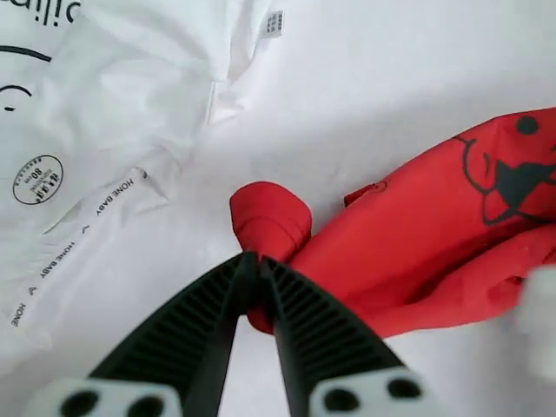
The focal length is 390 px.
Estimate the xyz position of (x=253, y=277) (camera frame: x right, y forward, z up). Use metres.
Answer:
(-0.008, 0.126, -0.022)

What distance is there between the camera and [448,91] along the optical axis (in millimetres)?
236

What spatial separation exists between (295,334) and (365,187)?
0.486 ft

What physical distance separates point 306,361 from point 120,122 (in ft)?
0.612

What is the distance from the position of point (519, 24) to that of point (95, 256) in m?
0.291

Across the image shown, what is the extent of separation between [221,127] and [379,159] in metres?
0.097

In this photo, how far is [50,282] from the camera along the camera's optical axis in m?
0.231

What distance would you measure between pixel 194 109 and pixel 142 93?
0.101ft

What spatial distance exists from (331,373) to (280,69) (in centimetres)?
19.8

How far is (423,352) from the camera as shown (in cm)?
22.7

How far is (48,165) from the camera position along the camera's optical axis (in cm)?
21.9

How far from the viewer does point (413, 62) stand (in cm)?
23.8

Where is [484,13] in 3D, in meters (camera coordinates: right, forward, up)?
(0.126, 0.239, 0.119)

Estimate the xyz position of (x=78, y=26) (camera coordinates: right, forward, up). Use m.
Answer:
(-0.116, 0.229, 0.106)

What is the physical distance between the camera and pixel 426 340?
0.227 m

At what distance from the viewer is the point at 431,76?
237mm

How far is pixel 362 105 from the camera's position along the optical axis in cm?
23.7

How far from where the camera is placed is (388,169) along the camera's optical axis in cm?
23.4
